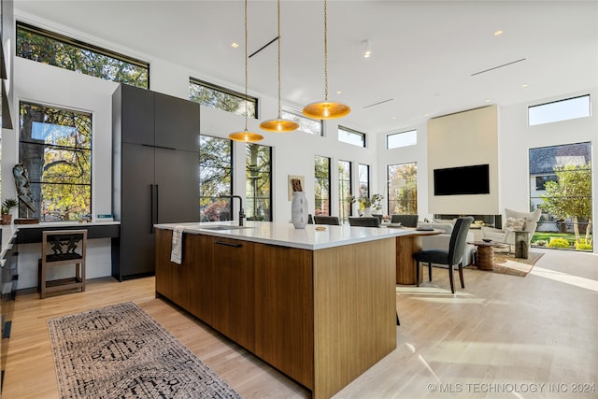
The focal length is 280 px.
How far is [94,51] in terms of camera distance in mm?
4309

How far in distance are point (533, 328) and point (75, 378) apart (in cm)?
348

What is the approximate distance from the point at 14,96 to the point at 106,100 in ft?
3.34

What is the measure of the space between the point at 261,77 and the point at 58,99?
3.25 metres

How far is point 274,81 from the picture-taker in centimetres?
581

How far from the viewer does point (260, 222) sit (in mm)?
3320

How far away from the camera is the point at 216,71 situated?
5371mm

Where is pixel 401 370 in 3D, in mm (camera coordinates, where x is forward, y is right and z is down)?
(1836, 665, 1111)

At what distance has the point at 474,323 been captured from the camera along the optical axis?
2545 mm

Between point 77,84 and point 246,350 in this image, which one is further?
point 77,84

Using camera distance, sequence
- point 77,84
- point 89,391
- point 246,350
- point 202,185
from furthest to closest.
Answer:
1. point 202,185
2. point 77,84
3. point 246,350
4. point 89,391

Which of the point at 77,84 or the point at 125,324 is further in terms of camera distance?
the point at 77,84

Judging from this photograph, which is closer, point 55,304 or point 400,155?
point 55,304

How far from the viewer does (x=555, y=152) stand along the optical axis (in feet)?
22.2

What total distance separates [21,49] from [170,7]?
80.8 inches

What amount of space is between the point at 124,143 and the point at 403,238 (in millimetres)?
4075

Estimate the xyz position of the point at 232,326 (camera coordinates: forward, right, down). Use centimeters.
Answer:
(208, -49, 94)

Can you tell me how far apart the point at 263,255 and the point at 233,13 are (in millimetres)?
3445

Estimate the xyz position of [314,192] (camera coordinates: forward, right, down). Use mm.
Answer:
(7707, 421, -178)

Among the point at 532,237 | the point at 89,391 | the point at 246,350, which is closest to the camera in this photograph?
the point at 89,391

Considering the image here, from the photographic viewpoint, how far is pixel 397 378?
68.9 inches

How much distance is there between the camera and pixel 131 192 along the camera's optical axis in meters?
4.06

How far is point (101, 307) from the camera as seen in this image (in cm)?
296
